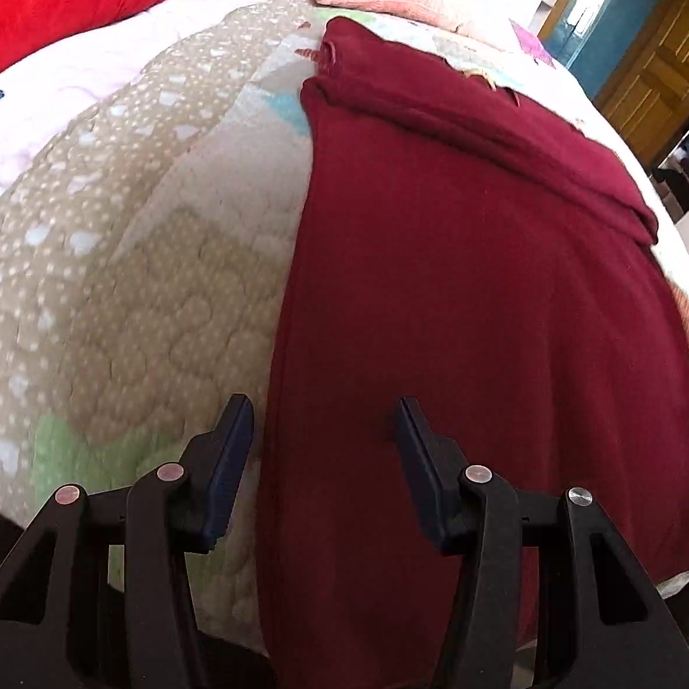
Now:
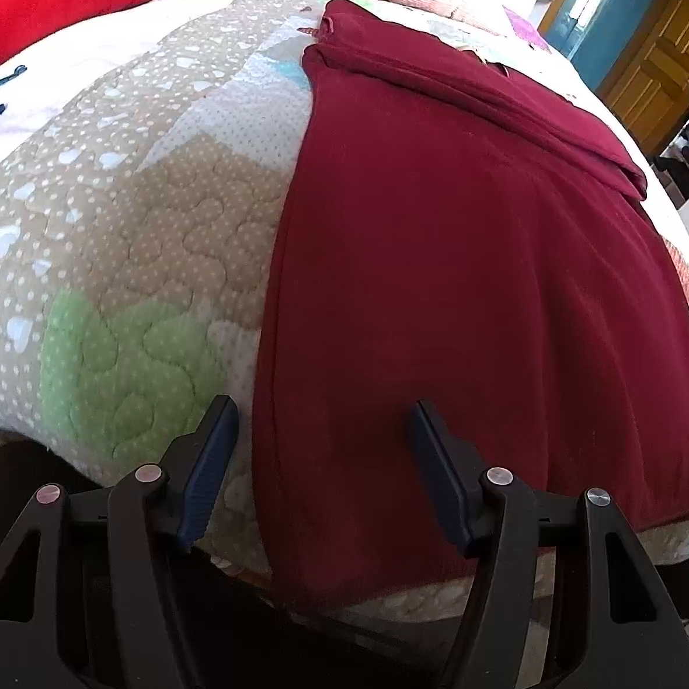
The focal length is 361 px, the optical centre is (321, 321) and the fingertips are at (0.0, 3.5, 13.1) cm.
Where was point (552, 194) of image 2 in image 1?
[563, 249]
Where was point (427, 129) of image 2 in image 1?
[439, 188]
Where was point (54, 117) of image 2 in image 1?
[23, 173]
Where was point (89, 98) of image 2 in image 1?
[60, 148]
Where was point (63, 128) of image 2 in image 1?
[31, 191]
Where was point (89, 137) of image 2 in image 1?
[58, 207]
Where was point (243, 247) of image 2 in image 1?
[237, 365]
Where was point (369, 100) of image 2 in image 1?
[375, 151]
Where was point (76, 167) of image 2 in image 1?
[45, 253]
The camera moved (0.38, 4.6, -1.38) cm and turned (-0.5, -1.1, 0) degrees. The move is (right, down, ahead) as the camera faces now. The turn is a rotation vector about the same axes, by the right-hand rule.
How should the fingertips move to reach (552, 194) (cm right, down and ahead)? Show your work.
In image 1: (563, 249)
Lens distortion: too large to triangulate
Depth by eye ≈ 19.2 cm
Right of the camera ≈ 15.3 cm
Down from the camera ≈ -8.4 cm
From the fingertips = (right, down, depth) - fingertips = (15.3, -8.4, 19.2) - (0.0, 3.5, 13.1) = (15.3, -11.9, 6.1) cm
Between the fingers? no
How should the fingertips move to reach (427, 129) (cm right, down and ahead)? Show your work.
In image 1: (439, 188)
Lens distortion: too large to triangulate
Depth by eye ≈ 20.0 cm
Right of the camera ≈ 6.8 cm
Down from the camera ≈ -12.3 cm
From the fingertips = (right, down, depth) - fingertips = (6.8, -12.3, 20.0) - (0.0, 3.5, 13.1) = (6.8, -15.8, 6.9) cm
Between the fingers? no
